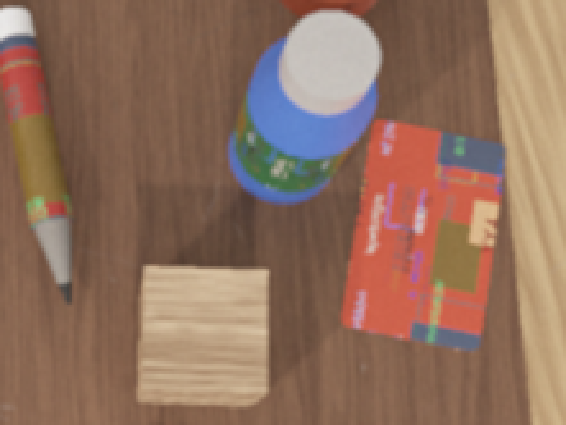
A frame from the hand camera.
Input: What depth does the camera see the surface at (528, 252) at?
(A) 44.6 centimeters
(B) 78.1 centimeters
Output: (A) 44.6 centimeters
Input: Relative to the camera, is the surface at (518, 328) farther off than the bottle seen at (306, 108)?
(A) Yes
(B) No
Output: (A) Yes
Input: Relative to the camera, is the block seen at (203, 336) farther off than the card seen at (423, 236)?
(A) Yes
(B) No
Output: (B) No
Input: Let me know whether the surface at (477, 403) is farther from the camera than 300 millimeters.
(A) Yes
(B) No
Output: (A) Yes
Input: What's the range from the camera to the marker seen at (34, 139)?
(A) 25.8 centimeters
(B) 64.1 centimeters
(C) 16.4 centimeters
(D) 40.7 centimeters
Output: (D) 40.7 centimeters
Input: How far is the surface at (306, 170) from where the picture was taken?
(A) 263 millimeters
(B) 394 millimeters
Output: (B) 394 millimeters
